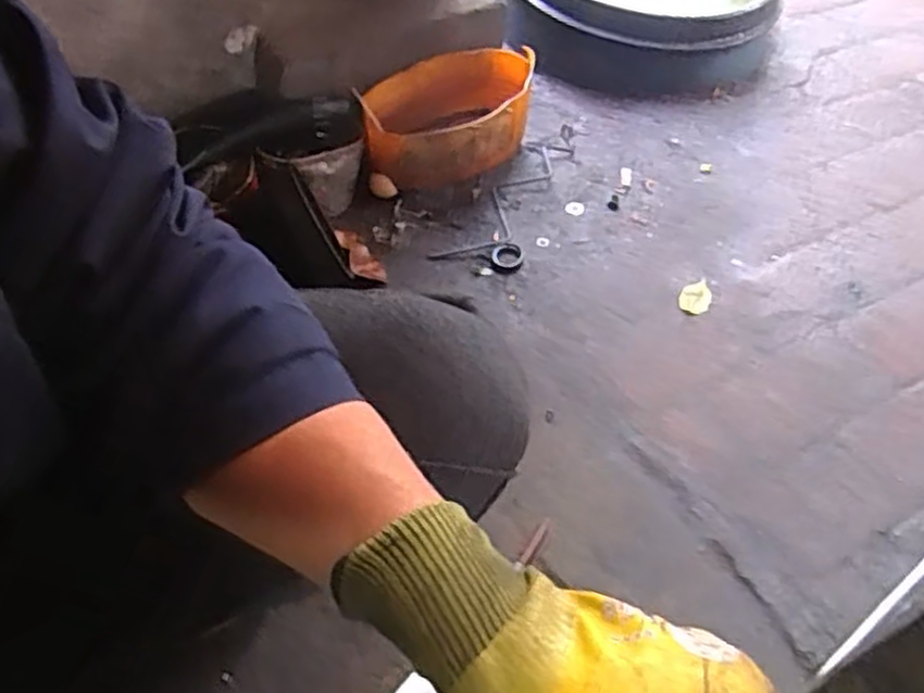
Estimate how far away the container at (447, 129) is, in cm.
102.1
